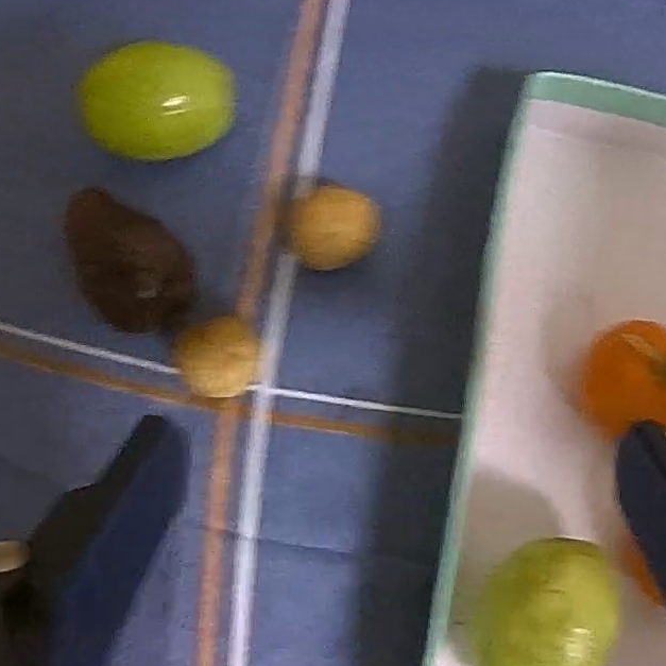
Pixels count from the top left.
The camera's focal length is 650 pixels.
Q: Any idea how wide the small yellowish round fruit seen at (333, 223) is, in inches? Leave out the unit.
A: 1.0
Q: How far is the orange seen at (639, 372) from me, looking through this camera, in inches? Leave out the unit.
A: 6.4
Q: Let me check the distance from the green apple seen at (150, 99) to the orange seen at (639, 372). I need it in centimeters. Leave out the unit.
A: 16.2
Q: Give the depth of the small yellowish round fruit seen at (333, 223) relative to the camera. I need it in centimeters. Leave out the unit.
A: 18.6
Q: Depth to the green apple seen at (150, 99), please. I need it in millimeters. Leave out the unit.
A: 186
